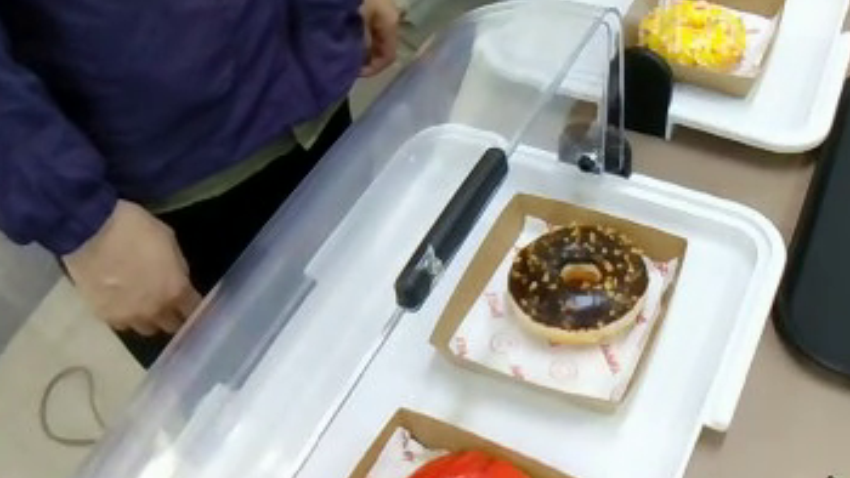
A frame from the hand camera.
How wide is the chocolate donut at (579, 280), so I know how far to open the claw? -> 91mm.
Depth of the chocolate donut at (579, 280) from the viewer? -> 583mm.
